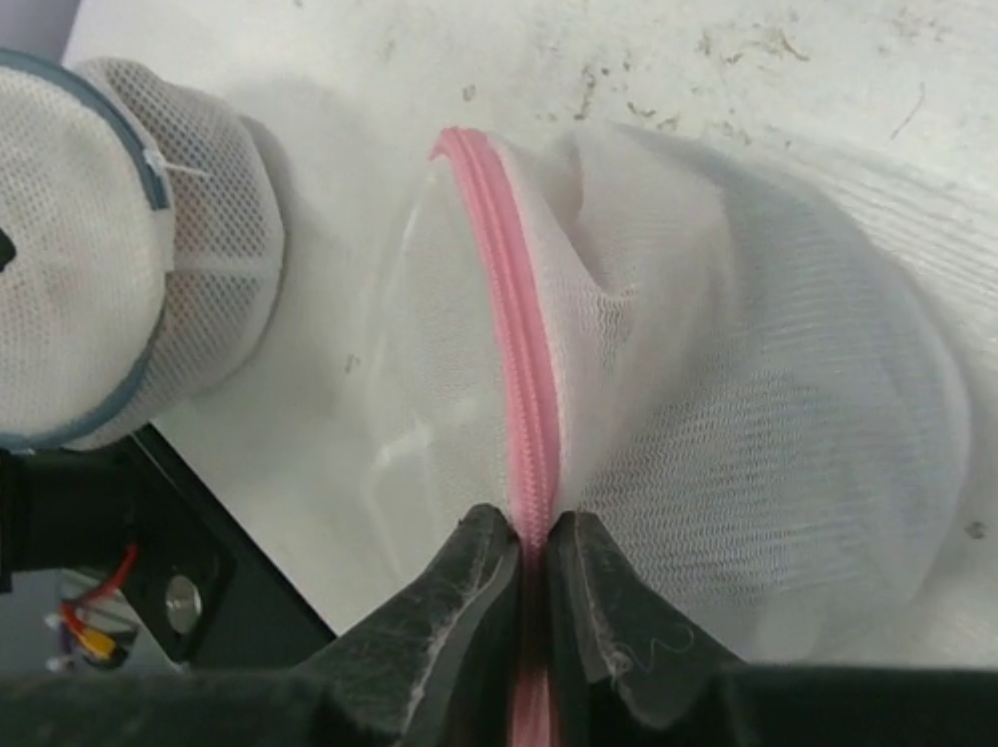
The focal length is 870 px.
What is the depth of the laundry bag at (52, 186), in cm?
34.9
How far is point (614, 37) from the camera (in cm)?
32.7
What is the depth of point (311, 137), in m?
0.43
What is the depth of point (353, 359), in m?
0.40
